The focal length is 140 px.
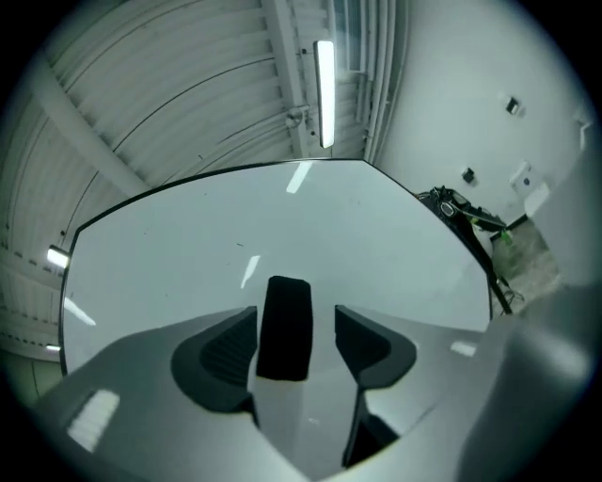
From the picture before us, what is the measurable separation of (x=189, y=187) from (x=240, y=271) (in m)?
0.245

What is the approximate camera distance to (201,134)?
3.051ft

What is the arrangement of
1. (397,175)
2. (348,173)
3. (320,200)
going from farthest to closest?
(397,175)
(348,173)
(320,200)

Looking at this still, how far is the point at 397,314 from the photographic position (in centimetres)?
18.7

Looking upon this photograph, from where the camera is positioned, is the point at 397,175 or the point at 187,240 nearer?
the point at 187,240

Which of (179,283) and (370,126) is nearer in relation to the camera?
(179,283)

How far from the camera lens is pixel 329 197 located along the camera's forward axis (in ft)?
1.136

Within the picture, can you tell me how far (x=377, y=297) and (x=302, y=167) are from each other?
0.407 meters

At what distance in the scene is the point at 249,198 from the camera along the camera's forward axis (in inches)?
11.00

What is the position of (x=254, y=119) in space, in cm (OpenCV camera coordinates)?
(-45.2, -118.0, 110.0)

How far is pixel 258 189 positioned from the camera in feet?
0.994

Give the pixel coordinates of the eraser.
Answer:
(282, 329)

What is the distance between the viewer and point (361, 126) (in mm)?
1832

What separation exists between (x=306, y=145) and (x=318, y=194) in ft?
4.896

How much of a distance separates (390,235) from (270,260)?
0.283 meters

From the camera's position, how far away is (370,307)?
188 mm

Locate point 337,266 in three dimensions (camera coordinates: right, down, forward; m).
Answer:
(0.058, 0.043, 0.222)

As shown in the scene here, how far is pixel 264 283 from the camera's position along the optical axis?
181 millimetres
